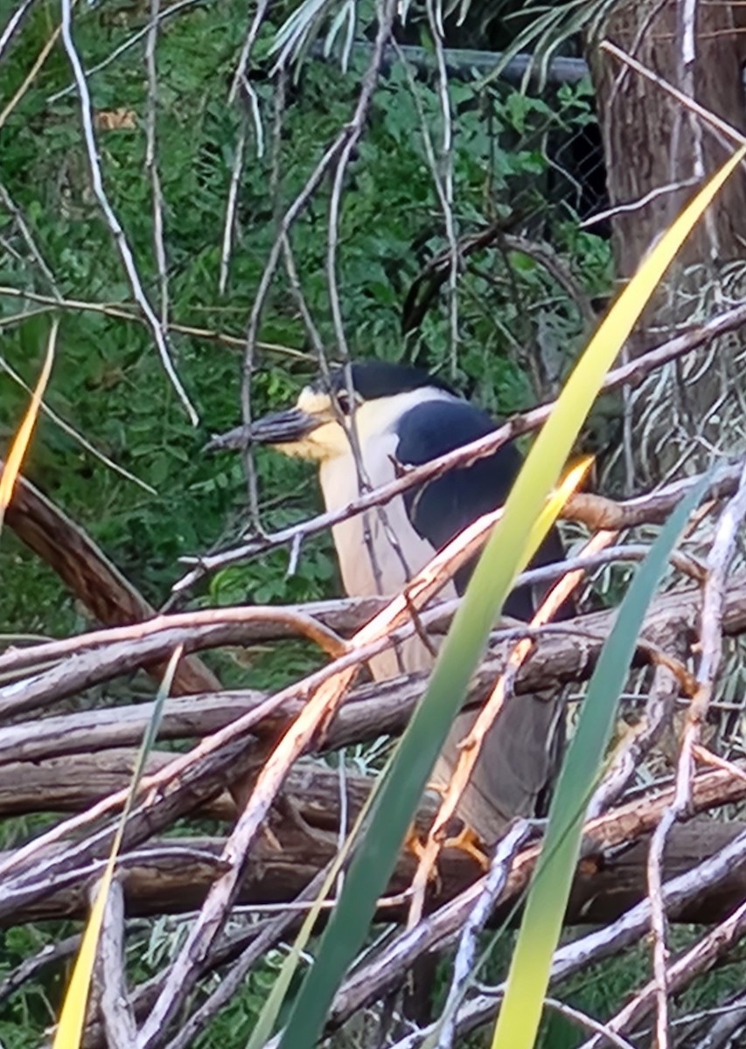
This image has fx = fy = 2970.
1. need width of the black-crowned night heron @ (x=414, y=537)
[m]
0.17 m
